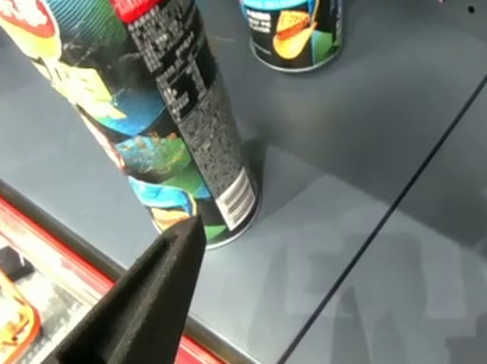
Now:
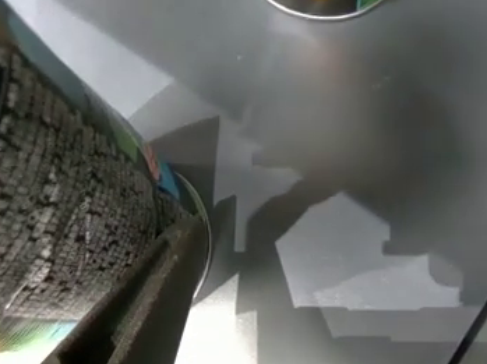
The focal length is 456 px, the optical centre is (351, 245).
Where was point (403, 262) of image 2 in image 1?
[370, 210]
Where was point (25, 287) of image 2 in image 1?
[202, 149]
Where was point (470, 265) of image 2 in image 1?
[410, 211]
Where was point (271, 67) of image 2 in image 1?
[294, 115]
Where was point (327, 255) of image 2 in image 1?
[325, 208]
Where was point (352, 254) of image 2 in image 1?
[340, 207]
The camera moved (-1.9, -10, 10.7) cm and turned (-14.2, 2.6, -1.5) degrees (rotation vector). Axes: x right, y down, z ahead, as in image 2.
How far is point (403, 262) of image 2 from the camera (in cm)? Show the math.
Match in image 1: (370, 210)
Lens distortion: small
Without the rotation = (370, 210) rotated by (14.2, -2.6, 1.5) degrees = (352, 92)
Disparity in y = 92 − 262 = -170 px
Pixels from centre = 92 − 245 = -153 px
Depth = (focal length × move down − pixels from centre × move ahead) / disparity = (456 × (-10) − (-153) × 10.7) / (-170) = (-4560 − (-1637.1)) / (-170) = -2922.9 / (-170) = 17.2 cm
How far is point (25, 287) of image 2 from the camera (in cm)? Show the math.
Match in image 1: (202, 149)
Lens distortion: small
Without the rotation = (202, 149) rotated by (14.2, -2.6, 1.5) degrees = (168, 14)
Disparity in y = 14 − 287 = -273 px
Pixels from centre = 14 − 245 = -231 px
Depth = (focal length × move down − pixels from centre × move ahead) / disparity = (456 × (-10) − (-231) × 10.7) / (-273) = (-4560 − (-2471.7)) / (-273) = -2088.3 / (-273) = 7.6 cm
